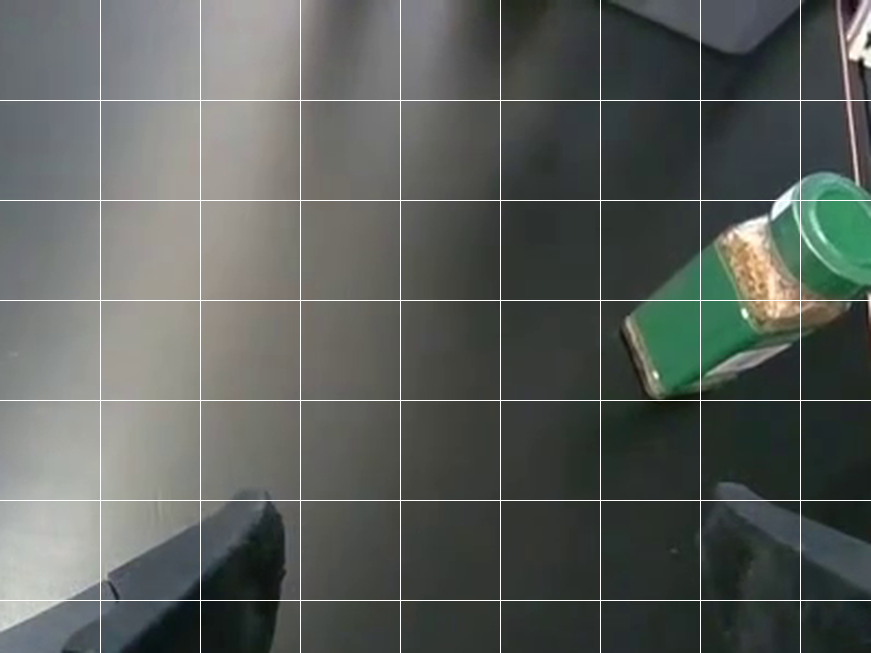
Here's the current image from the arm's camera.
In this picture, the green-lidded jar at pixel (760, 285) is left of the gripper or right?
right
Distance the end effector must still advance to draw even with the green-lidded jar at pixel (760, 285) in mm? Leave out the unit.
158
